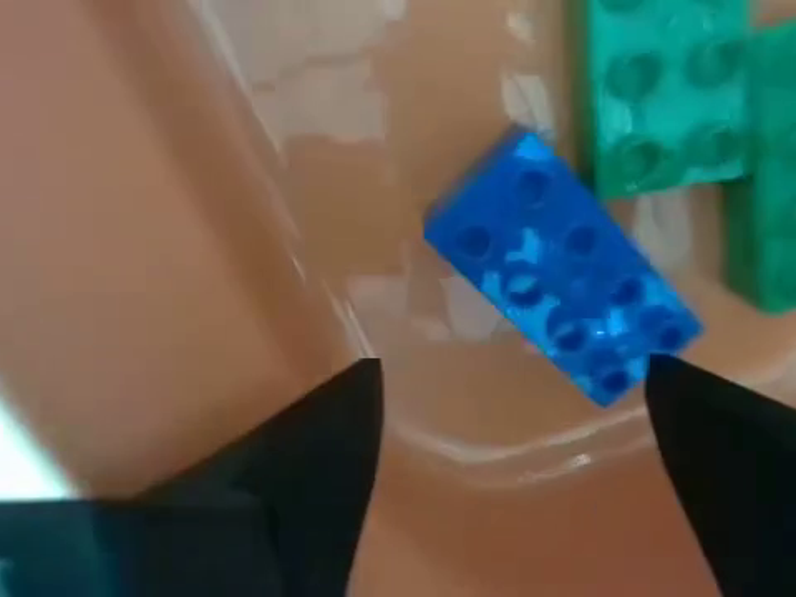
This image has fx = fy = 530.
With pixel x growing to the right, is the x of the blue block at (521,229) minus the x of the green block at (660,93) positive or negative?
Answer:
negative
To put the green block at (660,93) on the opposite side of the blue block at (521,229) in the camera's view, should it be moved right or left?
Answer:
left
